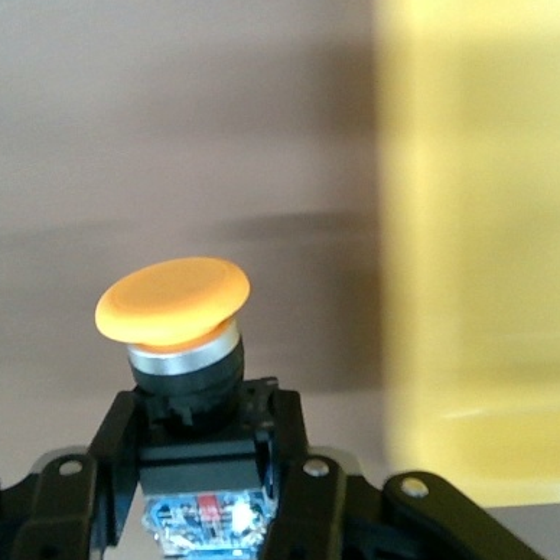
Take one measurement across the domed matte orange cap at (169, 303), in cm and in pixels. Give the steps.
True size ≈ 3.7 cm
Edges: (99, 327), (247, 278)
Size in the image = √((247 − 99)² + (327 − 278)²) = 156 px
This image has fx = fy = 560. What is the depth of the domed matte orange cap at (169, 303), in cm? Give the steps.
Depth = focal length × true size ÷ size in the image = 560 × 3.7 ÷ 156 = 13.3 cm
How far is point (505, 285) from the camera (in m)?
0.221
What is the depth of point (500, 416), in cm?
24.0
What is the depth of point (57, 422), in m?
0.250
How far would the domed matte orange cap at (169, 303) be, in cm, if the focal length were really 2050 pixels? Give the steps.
Depth = focal length × true size ÷ size in the image = 2050 × 3.7 ÷ 156 = 48.6 cm
